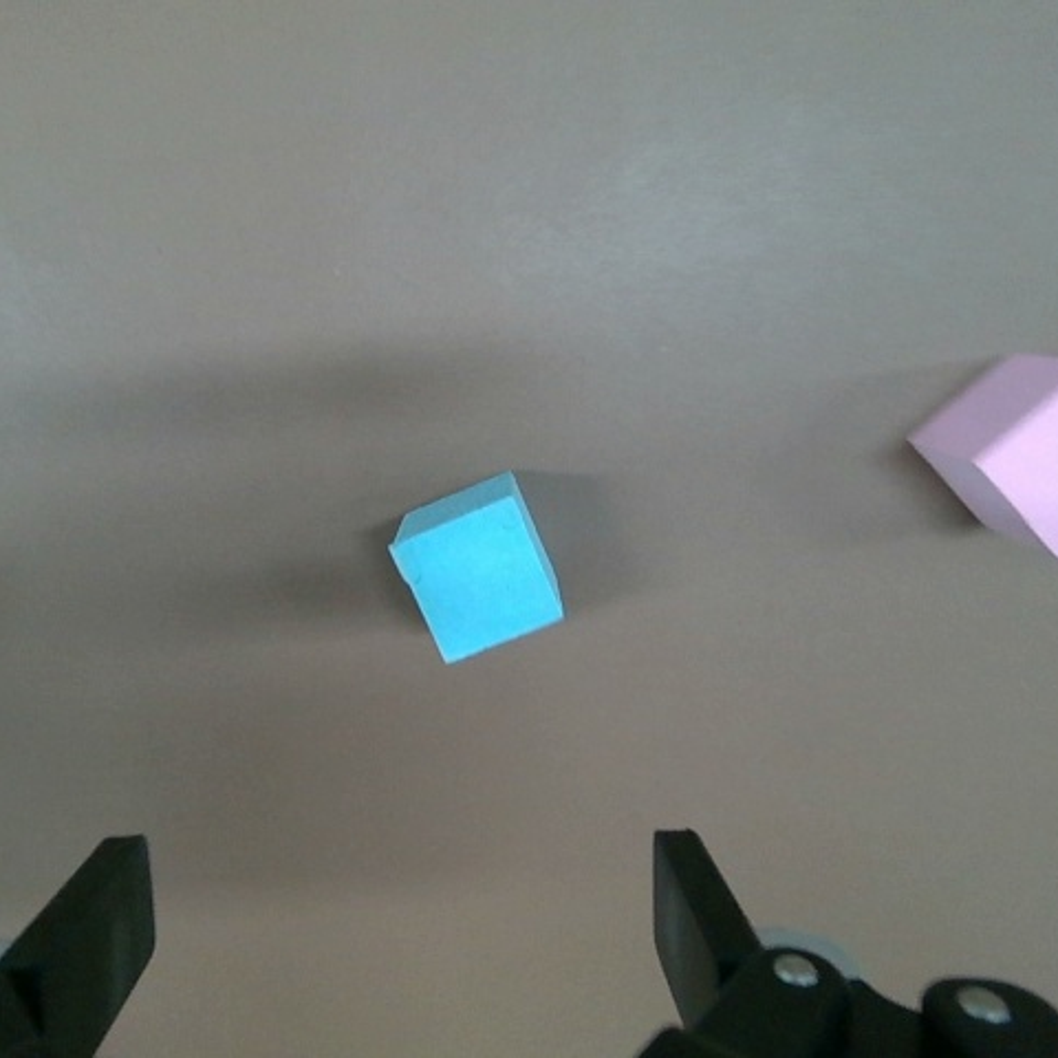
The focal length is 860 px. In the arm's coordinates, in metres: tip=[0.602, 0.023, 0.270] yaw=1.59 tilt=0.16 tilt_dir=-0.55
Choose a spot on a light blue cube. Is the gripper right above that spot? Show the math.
Light blue cube: at (479, 569)
Spot straight below the gripper: (475, 544)
Offset right in the image ≈ 0.002 m
Offset up in the image ≈ -0.012 m
Image right, in the arm's axes = (cos(yaw), sin(yaw)) = (cos(1.59), sin(1.59)) = (-0.019, 1.000)
Image up, in the arm's axes = (-sin(yaw), cos(yaw)) = (-1.000, -0.019)
Move = offset right × image right + offset up × image up = 0.002 × (-0.019, 1.000) + (-0.012) × (-1.000, -0.019) = (0.012, 0.002) m
Target = tip + move = (0.602, 0.023) + (0.012, 0.002) = (0.614, 0.025) m
Distance to move = √(0.012² + 0.002²) = 0.012 m
Lined up (within 0.02 m)? 0.012 < 0.02, so yes
